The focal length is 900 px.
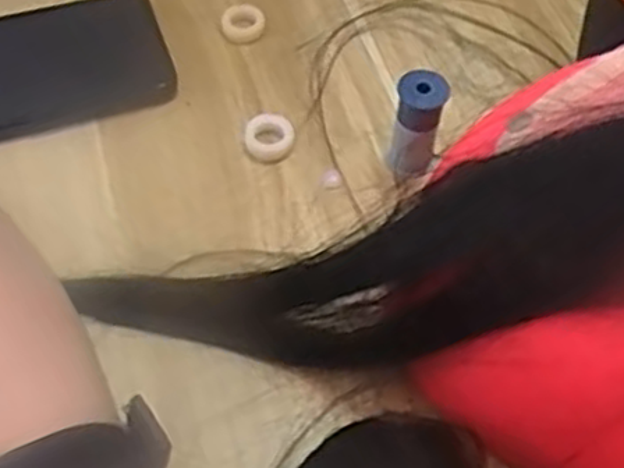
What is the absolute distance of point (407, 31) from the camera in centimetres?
47.0

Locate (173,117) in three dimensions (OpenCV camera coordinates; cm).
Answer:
(-6.8, -5.7, 43.5)

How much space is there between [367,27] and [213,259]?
163 mm

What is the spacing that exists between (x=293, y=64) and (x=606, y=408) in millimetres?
241

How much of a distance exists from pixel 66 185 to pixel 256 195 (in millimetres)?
87

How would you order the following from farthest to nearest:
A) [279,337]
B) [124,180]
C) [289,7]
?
[289,7] > [124,180] > [279,337]

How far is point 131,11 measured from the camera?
0.474m

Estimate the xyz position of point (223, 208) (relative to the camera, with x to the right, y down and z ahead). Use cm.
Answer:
(-4.0, -1.2, 40.7)

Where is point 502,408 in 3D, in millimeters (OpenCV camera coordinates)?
(61, 55, 297)

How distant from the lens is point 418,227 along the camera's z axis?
0.309m

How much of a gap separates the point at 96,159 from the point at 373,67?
0.149m

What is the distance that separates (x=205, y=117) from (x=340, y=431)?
17.1 centimetres

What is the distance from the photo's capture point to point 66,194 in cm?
40.5

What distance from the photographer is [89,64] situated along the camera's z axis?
47.3cm

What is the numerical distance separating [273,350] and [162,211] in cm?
8.9

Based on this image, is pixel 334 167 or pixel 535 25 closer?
pixel 334 167

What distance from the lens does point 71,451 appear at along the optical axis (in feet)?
0.849

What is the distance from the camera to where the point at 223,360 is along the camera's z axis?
1.185 feet

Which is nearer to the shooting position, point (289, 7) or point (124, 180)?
point (124, 180)

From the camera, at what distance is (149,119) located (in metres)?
0.434

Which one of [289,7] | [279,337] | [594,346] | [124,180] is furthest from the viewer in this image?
[289,7]

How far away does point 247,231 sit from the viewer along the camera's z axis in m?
0.400
